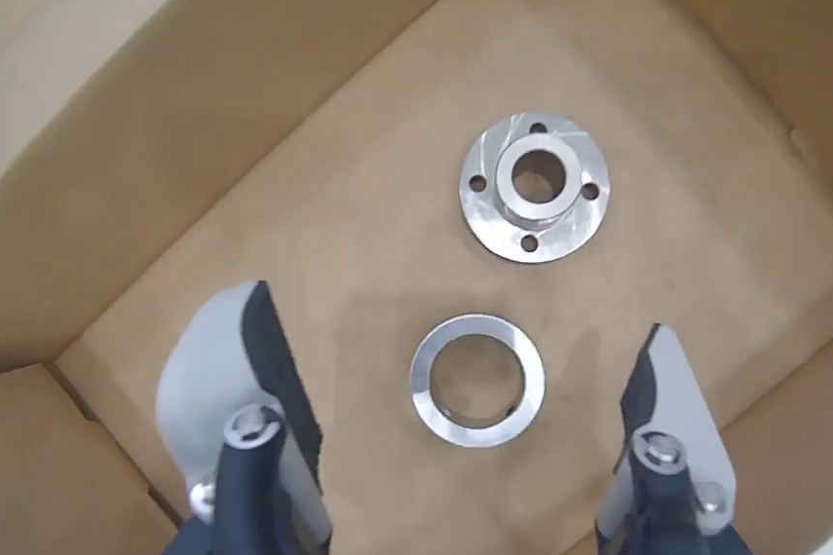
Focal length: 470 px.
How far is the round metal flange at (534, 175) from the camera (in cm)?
17.5
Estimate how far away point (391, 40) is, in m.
0.181
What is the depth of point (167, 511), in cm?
19.6
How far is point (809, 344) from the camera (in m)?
0.174
